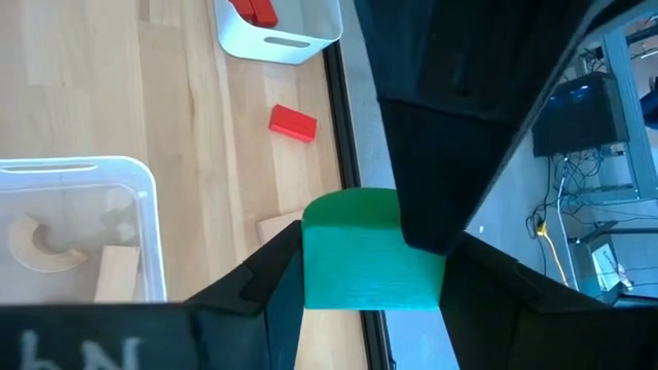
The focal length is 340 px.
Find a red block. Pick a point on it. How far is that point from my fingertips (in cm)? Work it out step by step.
Where the fingertips would meet: pixel (360, 239), depth ~ 10.9 cm
Red block: pixel (293, 123), depth ~ 43.8 cm
Forward = object depth - fingertip depth = 43.8 - 10.9 = 32.9 cm
Right of the fingertips ~ -5.6 cm
Down from the fingertips ~ -9.5 cm
Distance = sqrt(forward**2 + right**2 + down**2) = sqrt(32.9**2 + (-5.6)**2 + (-9.5)**2) = 34.7 cm
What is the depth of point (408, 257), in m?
0.090
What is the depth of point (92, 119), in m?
0.329
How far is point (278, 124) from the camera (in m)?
0.427
